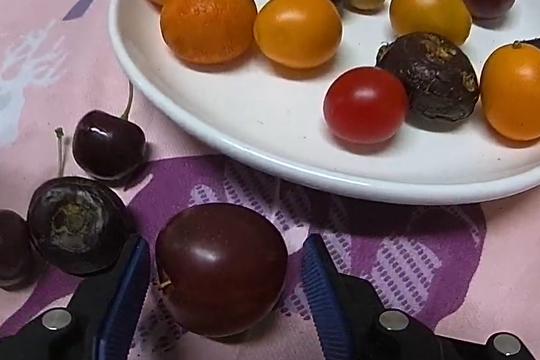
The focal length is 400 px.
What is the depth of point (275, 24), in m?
0.16
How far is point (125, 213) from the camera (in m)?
0.13
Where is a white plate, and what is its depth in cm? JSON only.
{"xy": [258, 116], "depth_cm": 16.1}
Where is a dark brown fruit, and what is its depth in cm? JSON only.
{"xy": [434, 70], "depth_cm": 13.8}
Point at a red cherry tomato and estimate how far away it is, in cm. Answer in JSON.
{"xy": [366, 102], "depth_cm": 13.0}
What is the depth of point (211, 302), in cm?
9.8
